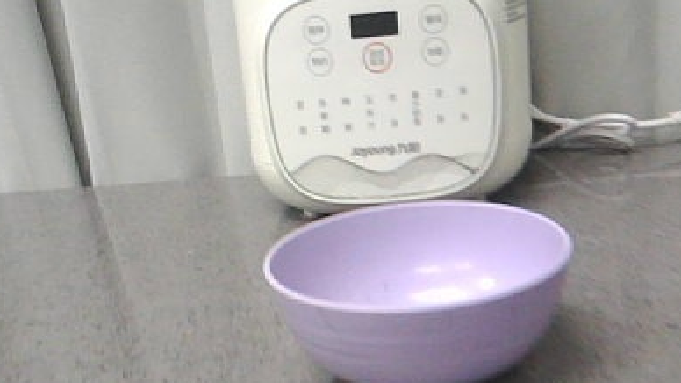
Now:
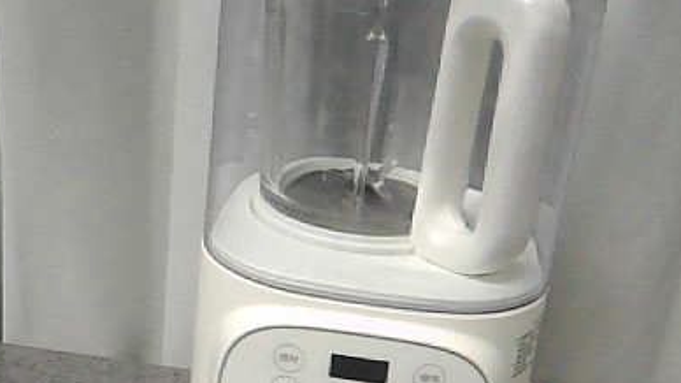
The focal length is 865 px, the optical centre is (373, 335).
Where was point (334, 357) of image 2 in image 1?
[352, 18]
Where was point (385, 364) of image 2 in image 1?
[394, 14]
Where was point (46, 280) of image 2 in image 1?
[117, 118]
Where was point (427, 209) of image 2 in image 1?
out of view
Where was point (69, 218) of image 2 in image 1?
[126, 55]
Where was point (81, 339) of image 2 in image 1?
[156, 170]
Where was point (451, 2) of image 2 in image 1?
out of view
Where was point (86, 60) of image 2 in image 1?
out of view
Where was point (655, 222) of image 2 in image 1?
out of view
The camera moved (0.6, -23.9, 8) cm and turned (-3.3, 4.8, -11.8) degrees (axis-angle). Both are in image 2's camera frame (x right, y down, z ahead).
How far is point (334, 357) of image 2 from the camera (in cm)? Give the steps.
Same point in image 1: (352, 18)
Lens distortion: small
With the camera's turn undone = (352, 18) rotated by (3.3, -4.8, 11.8) degrees = (351, -45)
Parallax in y = -45 − 357 = -402 px
Pixels from centre = -45 − 335 = -380 px
Depth = (focal length × move down − pixels from centre × move ahead) ÷ parallax = (865 × (-23.9) − (-380) × 8) ÷ (-402) = (-20673.5 − (-3040)) ÷ (-402) = -17633.5 ÷ (-402) = 43.9 cm
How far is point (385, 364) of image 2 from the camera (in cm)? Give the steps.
Same point in image 1: (394, 14)
Lens distortion: small
With the camera's turn undone = (394, 14) rotated by (3.3, -4.8, 11.8) degrees = (393, -39)
Parallax in y = -39 − 364 = -403 px
Pixels from centre = -39 − 335 = -374 px
Depth = (focal length × move down − pixels from centre × move ahead) ÷ parallax = (865 × (-23.9) − (-374) × 8) ÷ (-403) = (-20673.5 − (-2992)) ÷ (-403) = -17681.5 ÷ (-403) = 43.9 cm
